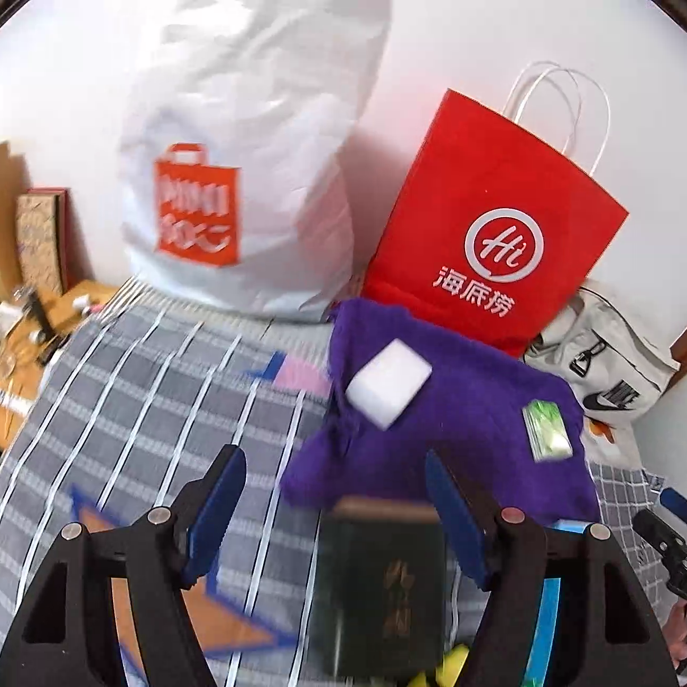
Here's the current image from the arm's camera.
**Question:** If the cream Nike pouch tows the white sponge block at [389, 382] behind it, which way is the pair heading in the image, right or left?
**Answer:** Right.

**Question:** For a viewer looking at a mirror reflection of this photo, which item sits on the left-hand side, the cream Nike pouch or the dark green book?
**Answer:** The cream Nike pouch.

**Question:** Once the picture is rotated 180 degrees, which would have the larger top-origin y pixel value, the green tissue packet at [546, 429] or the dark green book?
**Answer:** The green tissue packet.

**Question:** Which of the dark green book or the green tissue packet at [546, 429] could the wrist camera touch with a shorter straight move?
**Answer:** The dark green book.

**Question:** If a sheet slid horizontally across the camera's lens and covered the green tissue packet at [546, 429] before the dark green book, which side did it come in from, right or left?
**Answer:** Right.

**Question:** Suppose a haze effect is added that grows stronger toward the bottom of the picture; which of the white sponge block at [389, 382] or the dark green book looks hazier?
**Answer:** The dark green book.

